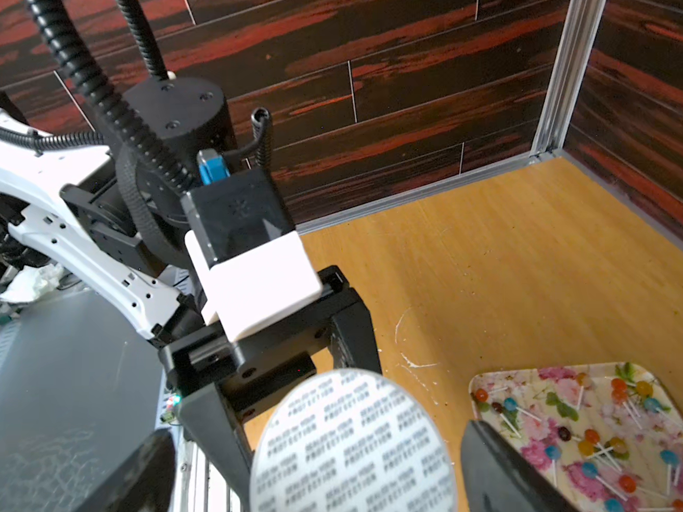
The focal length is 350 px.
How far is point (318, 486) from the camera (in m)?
0.088
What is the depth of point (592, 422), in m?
0.410
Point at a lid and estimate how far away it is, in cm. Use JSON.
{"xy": [351, 465], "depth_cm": 9.0}
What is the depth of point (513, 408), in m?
0.438
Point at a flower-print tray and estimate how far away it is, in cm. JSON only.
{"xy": [508, 376], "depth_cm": 46.3}
